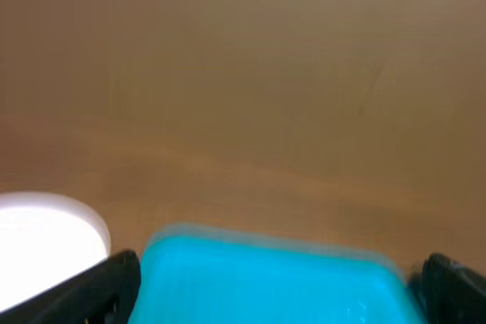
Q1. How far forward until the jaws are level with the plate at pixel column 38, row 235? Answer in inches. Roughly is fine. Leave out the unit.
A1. 8

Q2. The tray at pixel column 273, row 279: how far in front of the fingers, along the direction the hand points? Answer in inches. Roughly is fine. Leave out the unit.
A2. 9

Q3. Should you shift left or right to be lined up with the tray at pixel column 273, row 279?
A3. left

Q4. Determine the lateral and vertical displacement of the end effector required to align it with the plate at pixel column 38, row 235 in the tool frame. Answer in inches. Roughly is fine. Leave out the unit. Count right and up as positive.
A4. (-11, -6)

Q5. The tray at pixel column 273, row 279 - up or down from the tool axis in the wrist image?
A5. down

